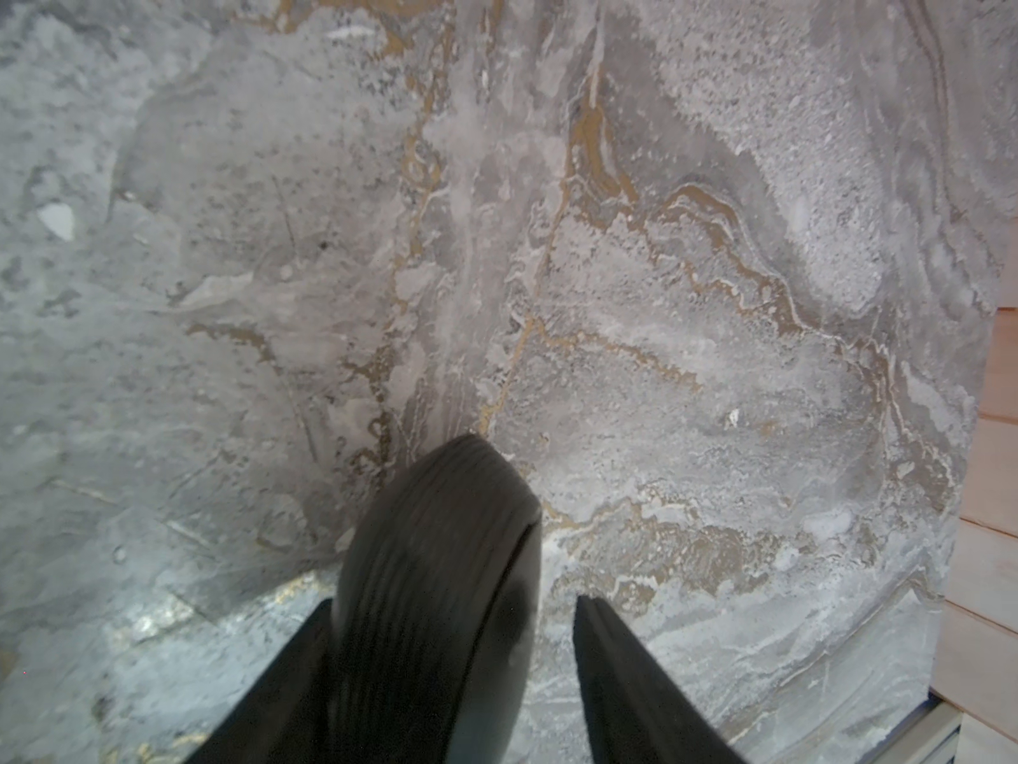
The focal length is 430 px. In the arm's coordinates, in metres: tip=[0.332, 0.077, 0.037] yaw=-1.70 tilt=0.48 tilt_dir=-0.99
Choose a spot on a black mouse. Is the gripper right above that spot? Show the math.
Black mouse: pixel (442, 561)
Going straight down, the gripper lands at: (434, 553)
Offset right in the image ~ -0.011 m
Offset up in the image ~ 0.024 m
Image right, in the arm's axes = (cos(yaw), sin(yaw)) = (cos(-1.70), sin(-1.70)) = (-0.129, -0.992)
Image up, in the arm's axes = (-sin(yaw), cos(yaw)) = (0.992, -0.129)
Move = offset right * image right + offset up * image up = -0.011 * (-0.129, -0.992) + 0.024 * (0.992, -0.129) = (0.025, 0.008) m
Target = tip + move = (0.332, 0.077) + (0.025, 0.008) = (0.357, 0.085) m
Length of the move = sqrt(0.025**2 + 0.008**2) = 0.026 m
Lined up (within 0.02 m)? 0.026 >= 0.02, so no
